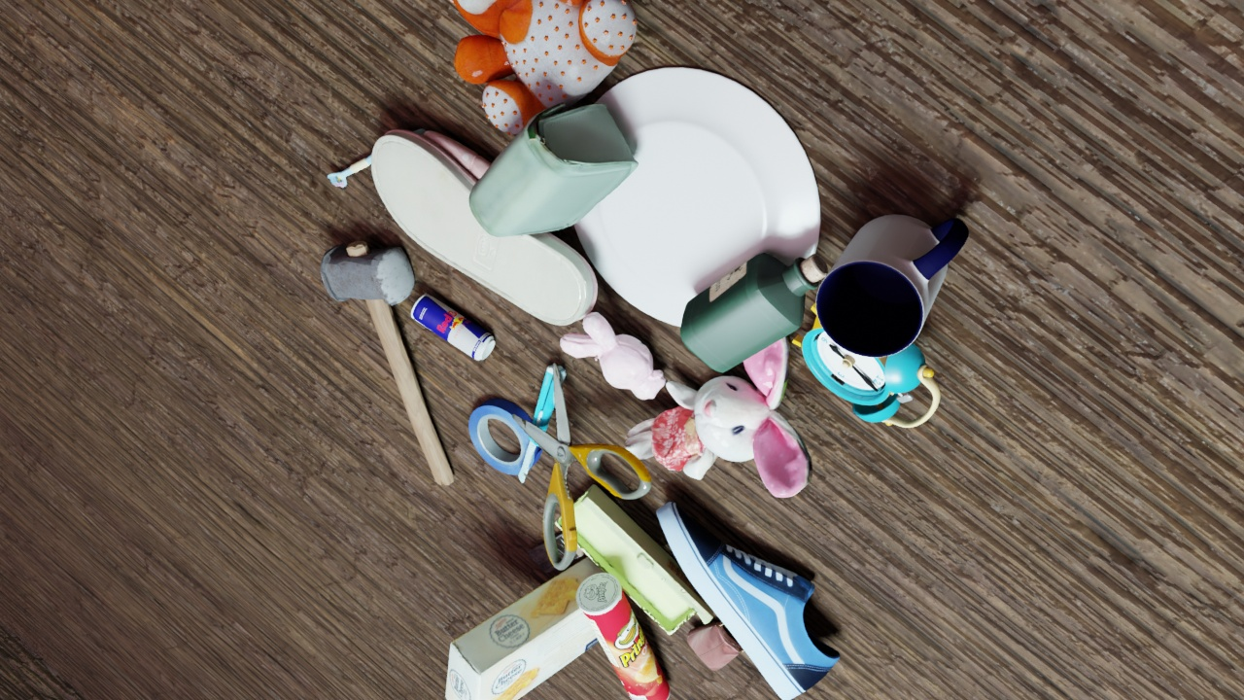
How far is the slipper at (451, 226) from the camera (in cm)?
87.3
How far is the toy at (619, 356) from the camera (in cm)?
86.9
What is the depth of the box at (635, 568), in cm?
99.0
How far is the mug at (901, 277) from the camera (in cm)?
67.6
